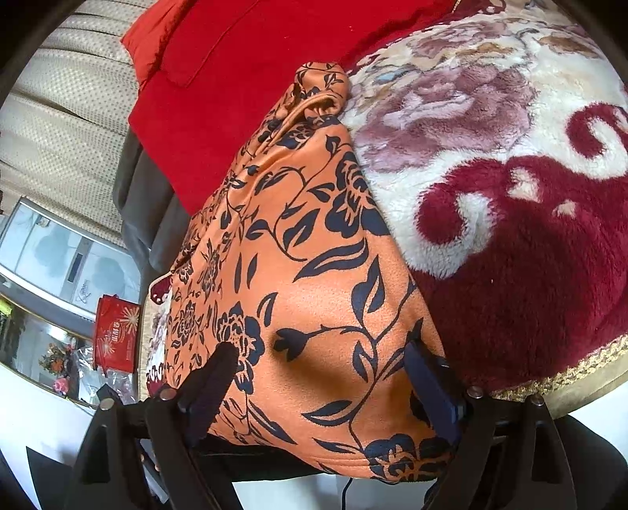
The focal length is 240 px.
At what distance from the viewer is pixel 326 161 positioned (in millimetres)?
167

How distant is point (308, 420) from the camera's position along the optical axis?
12.2cm

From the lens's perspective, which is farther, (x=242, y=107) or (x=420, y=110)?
(x=242, y=107)

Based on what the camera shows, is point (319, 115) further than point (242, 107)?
No

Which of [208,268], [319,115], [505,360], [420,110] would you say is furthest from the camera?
[208,268]

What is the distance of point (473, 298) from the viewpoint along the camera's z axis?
0.092m

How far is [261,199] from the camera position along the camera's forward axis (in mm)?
195

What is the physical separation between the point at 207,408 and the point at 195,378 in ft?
0.041

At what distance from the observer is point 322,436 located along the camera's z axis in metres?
0.116

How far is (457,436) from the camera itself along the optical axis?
54 mm

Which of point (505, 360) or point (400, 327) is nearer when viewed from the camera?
point (505, 360)

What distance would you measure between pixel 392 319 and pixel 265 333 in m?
0.083

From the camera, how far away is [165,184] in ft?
2.219

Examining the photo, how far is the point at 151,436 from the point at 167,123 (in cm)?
76.9

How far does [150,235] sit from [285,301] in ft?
3.325

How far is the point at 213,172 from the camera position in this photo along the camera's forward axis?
0.553 m

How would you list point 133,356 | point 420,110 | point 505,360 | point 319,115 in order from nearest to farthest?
point 505,360
point 420,110
point 319,115
point 133,356

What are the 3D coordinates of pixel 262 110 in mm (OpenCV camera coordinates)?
(-119, -360, 434)

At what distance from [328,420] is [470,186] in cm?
14.7

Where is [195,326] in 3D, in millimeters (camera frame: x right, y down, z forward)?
(-156, 68, 279)

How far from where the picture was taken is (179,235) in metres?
0.714

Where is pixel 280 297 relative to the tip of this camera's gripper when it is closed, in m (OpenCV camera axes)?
(-0.024, -0.021, 0.020)

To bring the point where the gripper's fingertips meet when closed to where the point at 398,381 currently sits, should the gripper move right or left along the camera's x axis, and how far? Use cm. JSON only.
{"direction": "right", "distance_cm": 3.7}

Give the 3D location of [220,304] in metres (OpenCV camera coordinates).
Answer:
(-0.090, 0.029, 0.213)

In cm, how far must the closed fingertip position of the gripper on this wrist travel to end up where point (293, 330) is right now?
1.8

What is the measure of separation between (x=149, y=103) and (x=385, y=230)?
2.739ft

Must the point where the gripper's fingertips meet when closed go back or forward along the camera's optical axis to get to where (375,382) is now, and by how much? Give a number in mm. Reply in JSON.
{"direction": "back", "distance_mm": 24}
